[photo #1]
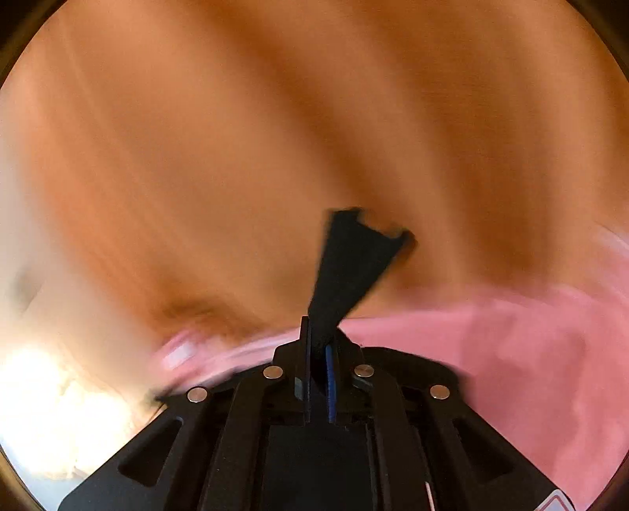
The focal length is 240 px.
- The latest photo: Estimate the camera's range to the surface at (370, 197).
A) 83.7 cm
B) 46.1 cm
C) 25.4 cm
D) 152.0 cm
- C)
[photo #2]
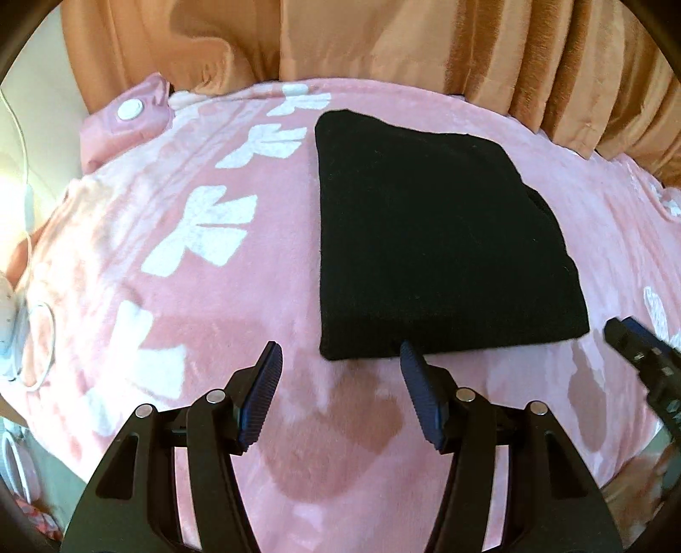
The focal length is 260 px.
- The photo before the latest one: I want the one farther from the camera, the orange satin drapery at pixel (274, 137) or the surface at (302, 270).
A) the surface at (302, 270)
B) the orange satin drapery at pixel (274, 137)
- A)
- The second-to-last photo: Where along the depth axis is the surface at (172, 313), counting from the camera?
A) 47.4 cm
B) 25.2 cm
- A)
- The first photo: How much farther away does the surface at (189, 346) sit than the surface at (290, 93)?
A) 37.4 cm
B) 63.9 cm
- A)
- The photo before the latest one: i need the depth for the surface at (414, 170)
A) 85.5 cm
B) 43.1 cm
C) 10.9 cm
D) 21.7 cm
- D)
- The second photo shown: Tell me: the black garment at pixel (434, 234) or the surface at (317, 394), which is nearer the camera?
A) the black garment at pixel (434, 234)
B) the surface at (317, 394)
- B)
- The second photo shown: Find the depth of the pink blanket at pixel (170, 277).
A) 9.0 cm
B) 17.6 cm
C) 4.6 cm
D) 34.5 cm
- B)
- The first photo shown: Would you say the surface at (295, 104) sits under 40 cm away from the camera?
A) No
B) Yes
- B)
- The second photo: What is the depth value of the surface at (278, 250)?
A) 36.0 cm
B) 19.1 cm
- B)
